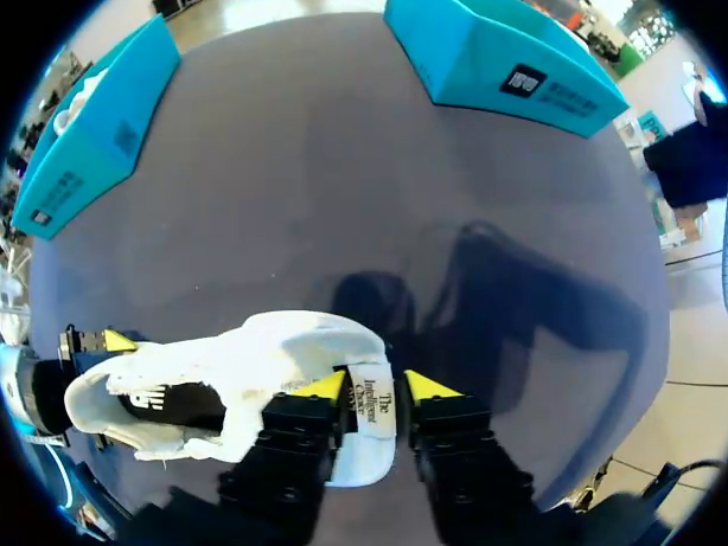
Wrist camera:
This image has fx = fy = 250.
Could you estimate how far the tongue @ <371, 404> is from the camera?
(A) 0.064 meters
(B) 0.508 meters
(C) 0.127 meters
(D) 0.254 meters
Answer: (C) 0.127 meters
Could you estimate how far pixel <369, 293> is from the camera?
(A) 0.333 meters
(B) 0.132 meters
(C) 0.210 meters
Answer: (C) 0.210 meters
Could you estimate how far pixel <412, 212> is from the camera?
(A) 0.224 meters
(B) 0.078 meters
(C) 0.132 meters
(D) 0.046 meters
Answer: (A) 0.224 meters
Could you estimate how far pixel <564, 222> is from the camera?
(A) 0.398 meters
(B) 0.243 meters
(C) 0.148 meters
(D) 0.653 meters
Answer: (B) 0.243 meters
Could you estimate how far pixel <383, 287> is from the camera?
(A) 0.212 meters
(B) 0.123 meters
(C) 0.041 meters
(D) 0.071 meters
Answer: (A) 0.212 meters
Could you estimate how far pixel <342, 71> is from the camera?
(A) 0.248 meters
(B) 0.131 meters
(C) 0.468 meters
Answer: (A) 0.248 meters
